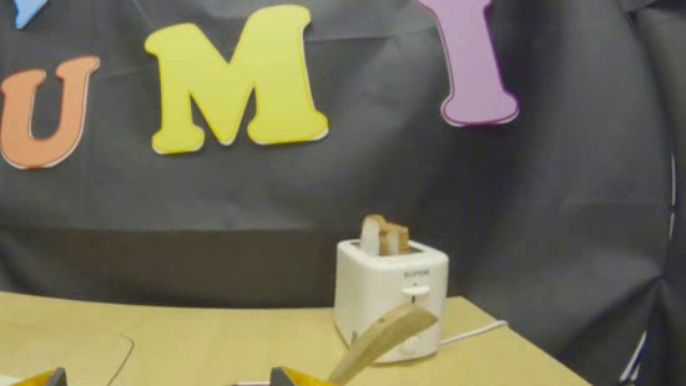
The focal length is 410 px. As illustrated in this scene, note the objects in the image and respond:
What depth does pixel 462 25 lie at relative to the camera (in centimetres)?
74.0

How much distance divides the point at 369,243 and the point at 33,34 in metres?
1.061

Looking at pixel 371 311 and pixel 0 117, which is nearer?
pixel 371 311

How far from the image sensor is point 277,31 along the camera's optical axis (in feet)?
2.529

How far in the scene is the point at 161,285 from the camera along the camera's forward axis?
2.547ft

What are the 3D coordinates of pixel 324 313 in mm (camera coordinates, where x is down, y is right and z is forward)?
(256, -24, 767)

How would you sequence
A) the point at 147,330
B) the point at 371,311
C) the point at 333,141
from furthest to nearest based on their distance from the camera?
the point at 333,141 → the point at 147,330 → the point at 371,311

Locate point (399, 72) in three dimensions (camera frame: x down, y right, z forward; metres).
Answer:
(-0.250, 0.123, 0.750)

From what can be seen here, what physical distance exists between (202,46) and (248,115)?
0.669 ft

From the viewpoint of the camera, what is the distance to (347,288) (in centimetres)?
63.3

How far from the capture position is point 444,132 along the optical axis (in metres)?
0.751

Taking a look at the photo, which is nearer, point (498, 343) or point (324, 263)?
point (498, 343)

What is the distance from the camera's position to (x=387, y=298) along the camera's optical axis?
1.751ft

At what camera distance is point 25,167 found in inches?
31.14

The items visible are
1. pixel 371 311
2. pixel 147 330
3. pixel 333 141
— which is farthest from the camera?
pixel 333 141

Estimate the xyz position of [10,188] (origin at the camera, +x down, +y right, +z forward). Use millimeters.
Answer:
(-31, -817, 786)

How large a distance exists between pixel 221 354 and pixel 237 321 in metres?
0.152

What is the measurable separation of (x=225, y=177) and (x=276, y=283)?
253mm

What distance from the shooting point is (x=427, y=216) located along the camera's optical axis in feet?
2.518

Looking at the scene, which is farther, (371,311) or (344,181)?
(344,181)

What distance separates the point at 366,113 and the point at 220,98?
0.286 m

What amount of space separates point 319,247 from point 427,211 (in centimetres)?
21.7

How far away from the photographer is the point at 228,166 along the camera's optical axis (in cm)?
76.9
